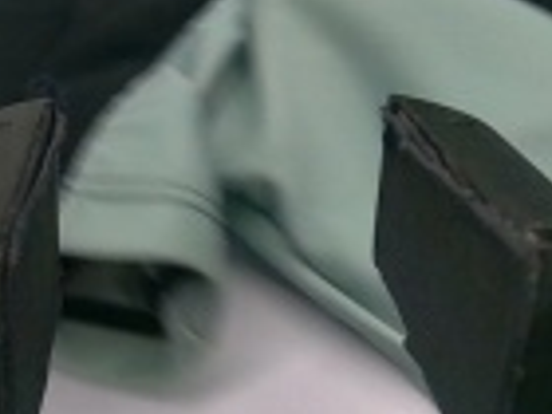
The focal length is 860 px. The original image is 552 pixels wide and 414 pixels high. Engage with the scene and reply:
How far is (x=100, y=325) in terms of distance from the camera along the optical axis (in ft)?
0.565

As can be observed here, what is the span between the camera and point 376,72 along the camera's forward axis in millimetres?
200

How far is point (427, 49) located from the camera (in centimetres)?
20.1

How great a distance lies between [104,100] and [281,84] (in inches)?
1.60

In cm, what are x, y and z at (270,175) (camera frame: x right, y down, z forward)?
(-0.2, -0.7, 18.1)

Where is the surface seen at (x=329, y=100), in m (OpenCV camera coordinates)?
(0.011, -0.024, 0.194)

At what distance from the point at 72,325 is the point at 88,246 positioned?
24 millimetres

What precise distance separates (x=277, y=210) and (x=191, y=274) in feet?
0.078

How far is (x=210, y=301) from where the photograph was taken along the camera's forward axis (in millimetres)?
173

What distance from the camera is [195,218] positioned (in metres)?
0.163

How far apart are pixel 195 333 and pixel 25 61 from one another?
3.24 inches

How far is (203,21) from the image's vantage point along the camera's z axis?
0.204m

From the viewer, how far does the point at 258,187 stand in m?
0.181

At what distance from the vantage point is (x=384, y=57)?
20.0 centimetres

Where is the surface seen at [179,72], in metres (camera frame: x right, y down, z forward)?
(-0.022, -0.030, 0.191)

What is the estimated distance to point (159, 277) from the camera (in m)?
0.168
